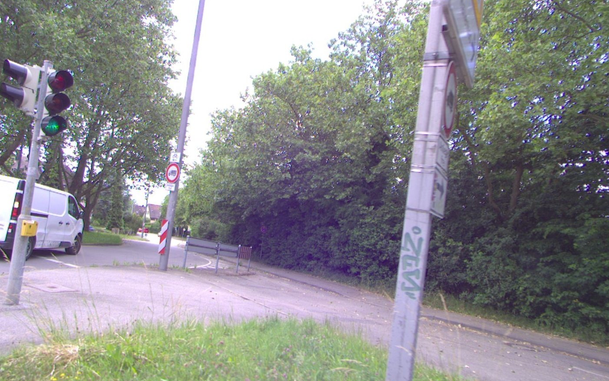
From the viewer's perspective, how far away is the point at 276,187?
75.0 feet

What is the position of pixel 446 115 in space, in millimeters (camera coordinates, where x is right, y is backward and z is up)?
(1083, -3377, 542)

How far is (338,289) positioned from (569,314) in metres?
8.40

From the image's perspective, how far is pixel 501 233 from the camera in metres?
15.8

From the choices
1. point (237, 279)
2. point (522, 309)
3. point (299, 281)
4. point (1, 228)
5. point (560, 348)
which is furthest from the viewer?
point (299, 281)

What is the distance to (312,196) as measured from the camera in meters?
22.6

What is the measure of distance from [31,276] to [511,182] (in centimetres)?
1728

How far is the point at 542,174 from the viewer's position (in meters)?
14.4

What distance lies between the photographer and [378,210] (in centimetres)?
2075

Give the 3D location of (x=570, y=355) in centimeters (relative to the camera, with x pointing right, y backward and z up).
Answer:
(634, -1025, -379)

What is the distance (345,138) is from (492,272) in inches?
316

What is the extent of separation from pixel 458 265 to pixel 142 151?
20023 mm

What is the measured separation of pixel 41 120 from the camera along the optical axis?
556 centimetres

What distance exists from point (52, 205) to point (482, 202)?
15536 millimetres

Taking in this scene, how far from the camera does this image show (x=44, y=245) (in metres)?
11.4

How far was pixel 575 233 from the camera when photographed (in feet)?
42.9

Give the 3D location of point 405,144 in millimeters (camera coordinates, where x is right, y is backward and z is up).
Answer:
(3641, -15896, 1573)

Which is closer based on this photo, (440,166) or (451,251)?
(440,166)

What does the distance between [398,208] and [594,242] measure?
9488 millimetres

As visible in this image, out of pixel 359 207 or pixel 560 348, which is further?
pixel 359 207

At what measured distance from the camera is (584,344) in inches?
456

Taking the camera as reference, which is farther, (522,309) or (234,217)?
(234,217)

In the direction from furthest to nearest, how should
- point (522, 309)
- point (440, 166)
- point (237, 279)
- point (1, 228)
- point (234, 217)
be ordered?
point (234, 217) → point (237, 279) → point (522, 309) → point (1, 228) → point (440, 166)
